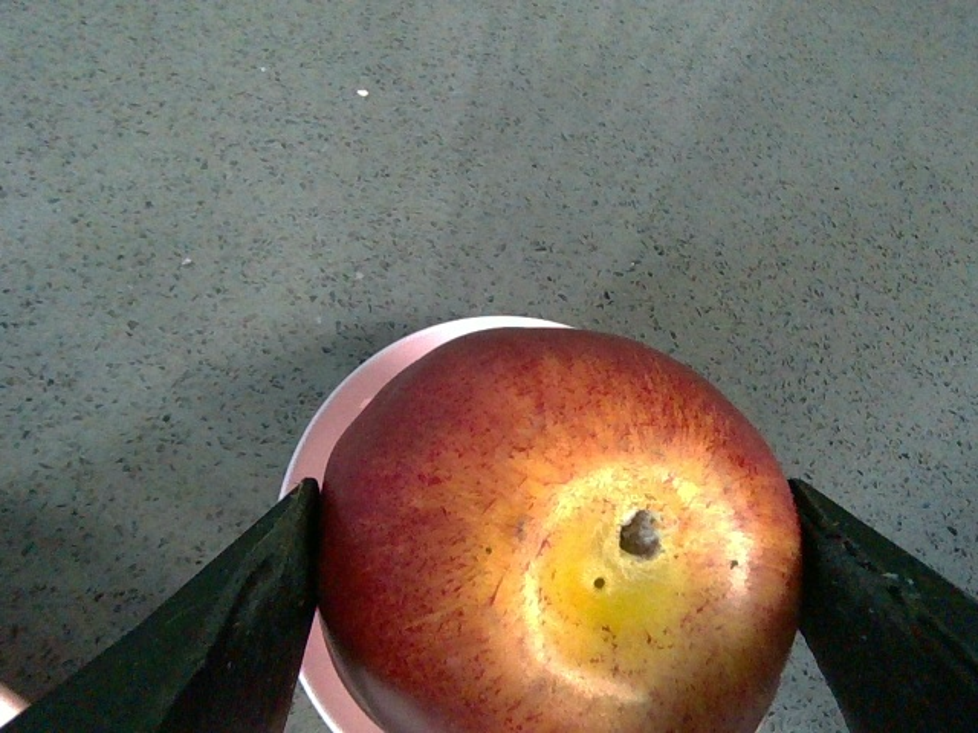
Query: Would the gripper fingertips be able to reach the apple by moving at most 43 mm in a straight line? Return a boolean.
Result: True
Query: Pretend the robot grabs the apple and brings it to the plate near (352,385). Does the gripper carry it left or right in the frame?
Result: Left.
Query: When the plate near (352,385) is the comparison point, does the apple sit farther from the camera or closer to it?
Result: Closer.
